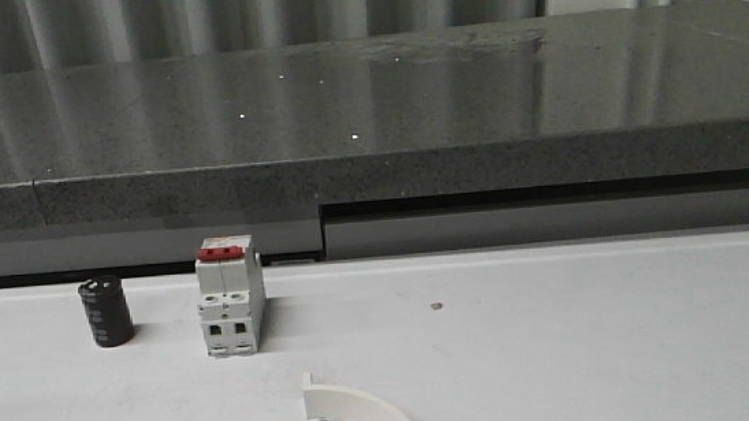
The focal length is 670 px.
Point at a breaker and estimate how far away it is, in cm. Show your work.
Position in the image: (231, 306)
Opposite edges: (227, 236), (235, 353)
Size in pixels = √((235 - 227)² + (353 - 236)²) = 117 px
True size ≈ 8.4 cm
Depth = focal length · true size / size in pixels = 670 · 8.4 / 117 = 48.1 cm
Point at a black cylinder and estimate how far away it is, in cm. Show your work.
Position in the image: (100, 293)
Opposite edges: (96, 278), (118, 343)
Size in pixels = √((118 - 96)² + (343 - 278)²) = 69 px
True size ≈ 5.0 cm
Depth = focal length · true size / size in pixels = 670 · 5.0 / 69 = 48.6 cm
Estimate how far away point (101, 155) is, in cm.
59.7
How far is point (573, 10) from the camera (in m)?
1.02
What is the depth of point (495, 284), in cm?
52.1
